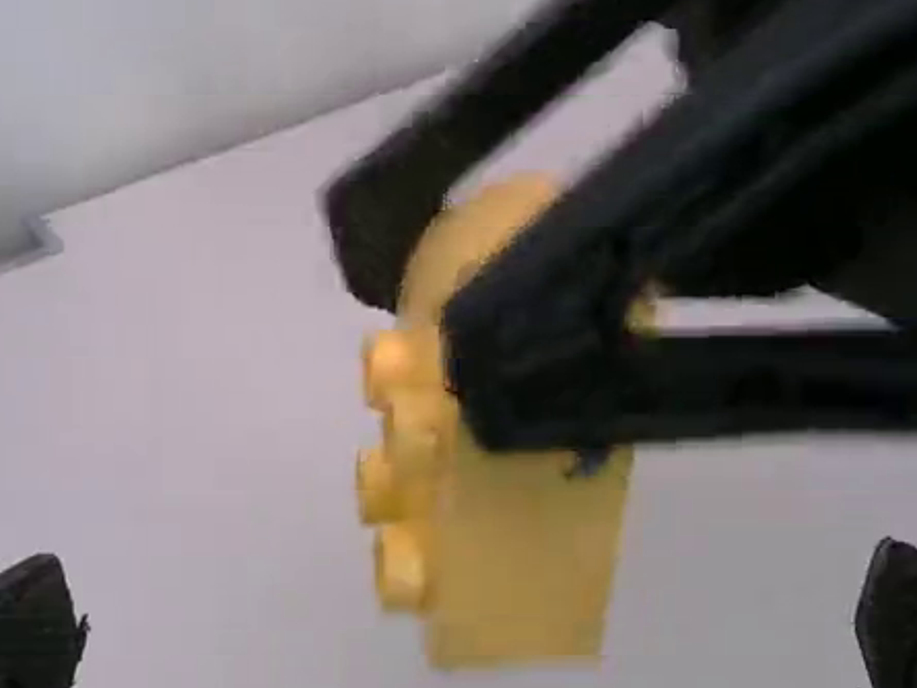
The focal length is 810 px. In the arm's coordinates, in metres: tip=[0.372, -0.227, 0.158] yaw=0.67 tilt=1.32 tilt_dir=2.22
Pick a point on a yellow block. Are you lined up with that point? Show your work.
Yellow block: pixel (526, 528)
Where the gripper would land if it went straight down: (466, 592)
Offset right in the picture ≈ 0.006 m
Offset up in the picture ≈ 0.001 m
Picture right, in the arm's axes = (cos(yaw), sin(yaw)) = (cos(0.67), sin(0.67)) = (0.784, 0.621)
Picture up, in the arm's axes = (-sin(yaw), cos(yaw)) = (-0.621, 0.784)
Move = offset right * picture right + offset up * picture up = 0.006 * (0.784, 0.621) + 0.001 * (-0.621, 0.784) = (0.004, 0.005) m
Goal = tip + move = (0.372, -0.227) + (0.004, 0.005) = (0.376, -0.222) m
Length of the move = sqrt(0.004^2 + 0.005^2) = 0.006 m
Lined up (within 0.02 m)? 0.006 < 0.02, so yes
